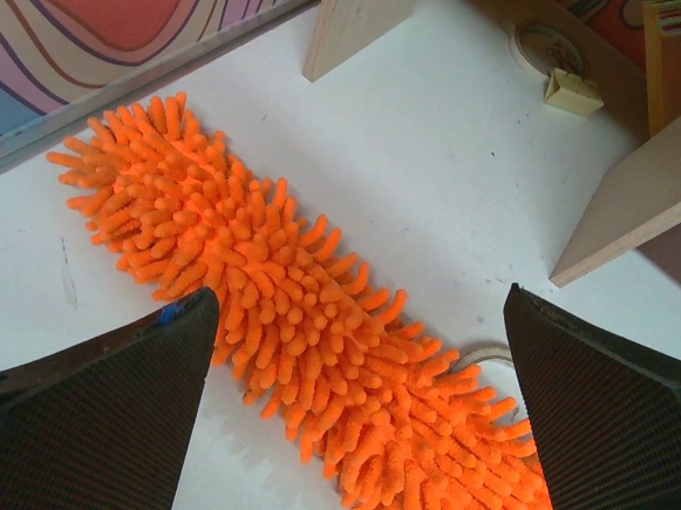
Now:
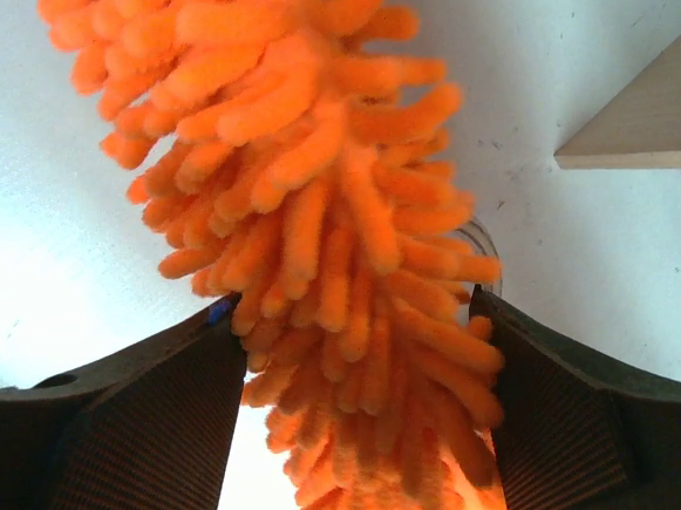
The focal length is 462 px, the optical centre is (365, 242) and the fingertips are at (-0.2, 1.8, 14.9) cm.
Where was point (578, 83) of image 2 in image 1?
[543, 226]
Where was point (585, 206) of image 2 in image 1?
[594, 313]
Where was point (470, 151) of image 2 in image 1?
[483, 288]
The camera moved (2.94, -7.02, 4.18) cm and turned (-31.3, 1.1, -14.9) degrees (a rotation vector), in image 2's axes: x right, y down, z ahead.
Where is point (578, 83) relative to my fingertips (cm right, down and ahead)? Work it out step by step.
In image 1: (543, 226)
Lens distortion: small
Corrected for the turn = (543, 226) rotated by (31.3, -1.1, 14.9) degrees = (594, 2)
Disparity in y = 2 − 83 = -81 px
Pixels from centre = 2 − 242 = -240 px
Depth = (focal length × move down − pixels from centre × move ahead) ÷ disparity = (462 × (-7.02) − (-240) × 4.18) ÷ (-81) = (-3243.24 − (-1003.2)) ÷ (-81) = -2240.04 ÷ (-81) = 27.7 cm
Right of the camera = (x − centre x) × depth ÷ focal length = (578 − 365) × 27.7 ÷ 462 = 12.8 cm
Down from the camera = (y − centre y) × depth ÷ focal length = (83 − 242) × 27.7 ÷ 462 = -9.5 cm
Offset = (right, down, depth) − fingertips = (12.8, -9.5, 27.7) − (-0.2, 1.8, 14.9) = (13.0, -11.3, 12.8) cm
Is that point where the fingertips would close? no
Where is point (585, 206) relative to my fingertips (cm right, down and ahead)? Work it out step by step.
In image 1: (594, 313)
Lens distortion: small
Corrected for the turn = (594, 313) rotated by (31.3, -1.1, 14.9) degrees = (598, 114)
Disparity in y = 114 − 206 = -92 px
Pixels from centre = 114 − 242 = -128 px
Depth = (focal length × move down − pixels from centre × move ahead) ÷ disparity = (462 × (-7.02) − (-128) × 4.18) ÷ (-92) = (-3243.24 − (-535.04)) ÷ (-92) = -2708.2 ÷ (-92) = 29.4 cm
Right of the camera = (x − centre x) × depth ÷ focal length = (585 − 365) × 29.4 ÷ 462 = 14.0 cm
Down from the camera = (y − centre y) × depth ÷ focal length = (206 − 242) × 29.4 ÷ 462 = -2.3 cm
Offset = (right, down, depth) − fingertips = (14.0, -2.3, 29.4) − (-0.2, 1.8, 14.9) = (14.2, -4.1, 14.5) cm
Is that point where the fingertips would close? no
